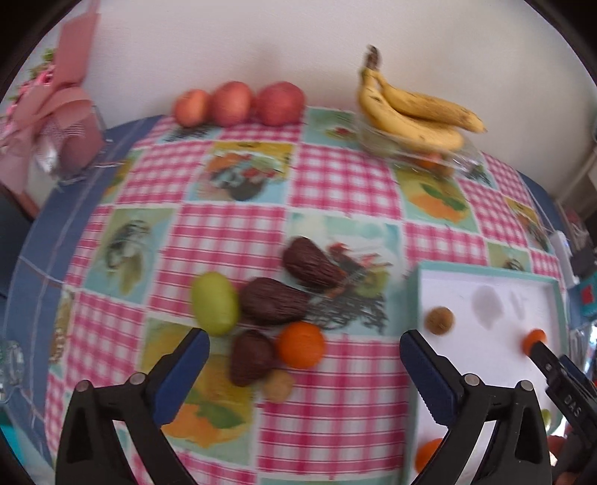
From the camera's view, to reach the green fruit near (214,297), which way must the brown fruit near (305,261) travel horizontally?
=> Left.
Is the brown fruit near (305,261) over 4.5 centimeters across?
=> No.
